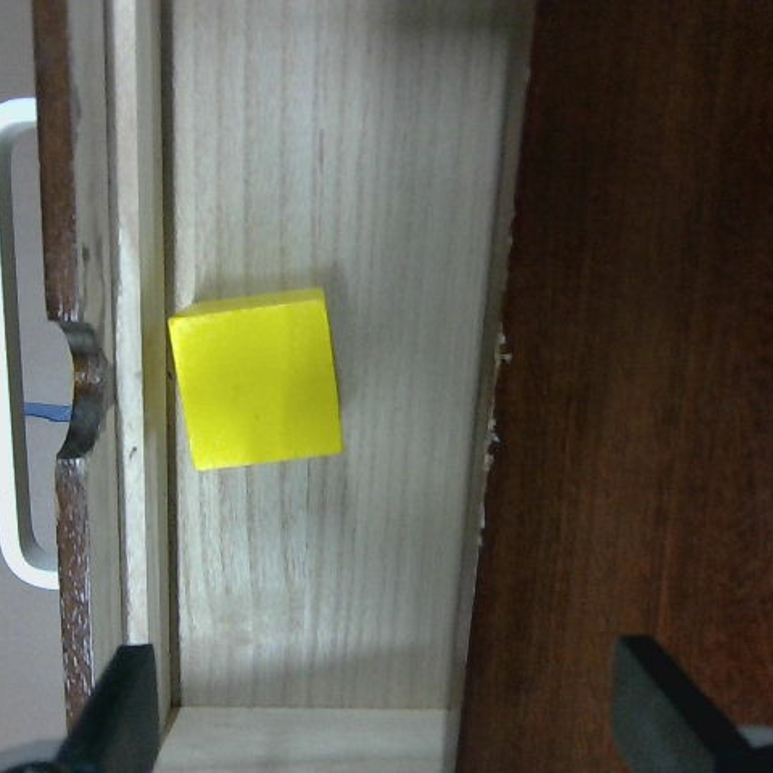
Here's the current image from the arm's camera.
Relative to the gripper's current aim, how far over and up or down is the block at [255, 363]? Answer in cm. Roughly is fine. Spell it out.

Left three centimetres and up six centimetres

Report the distance the block at [255, 363] lies ahead of the fingertips along the gripper's heading. Answer in cm. Roughly is fine. Spell it out.

Eight centimetres

